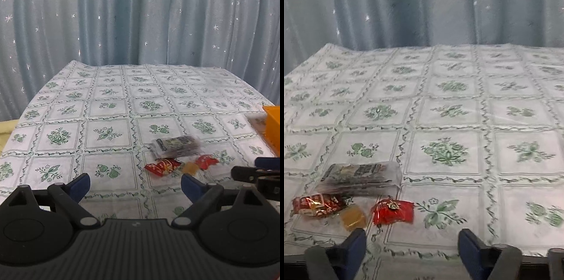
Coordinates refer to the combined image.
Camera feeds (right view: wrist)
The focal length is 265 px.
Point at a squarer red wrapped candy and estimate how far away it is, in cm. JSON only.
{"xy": [394, 211], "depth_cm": 23.1}
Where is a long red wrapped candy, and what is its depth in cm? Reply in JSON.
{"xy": [317, 205], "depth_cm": 24.4}
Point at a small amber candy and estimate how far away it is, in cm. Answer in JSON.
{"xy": [352, 219], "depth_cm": 23.6}
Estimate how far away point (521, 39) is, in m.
0.63
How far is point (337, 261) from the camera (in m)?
0.09
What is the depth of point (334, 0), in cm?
61.4
